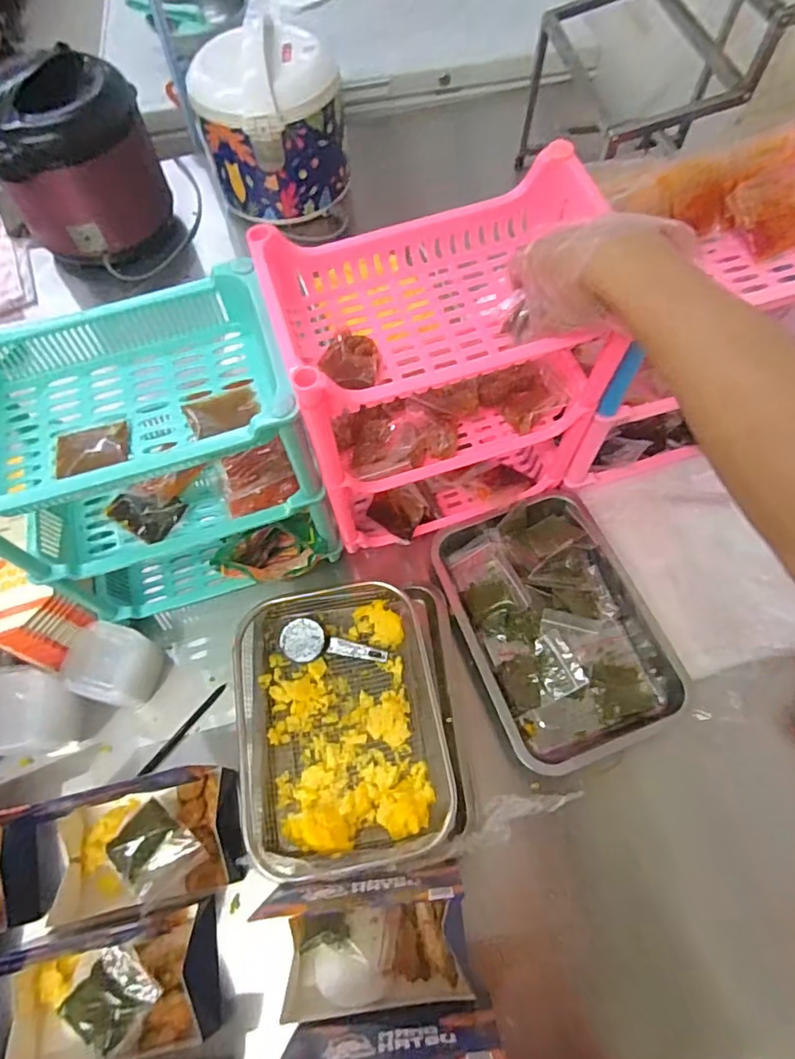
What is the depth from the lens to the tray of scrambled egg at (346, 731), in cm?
63.2
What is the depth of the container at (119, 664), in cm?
66.5
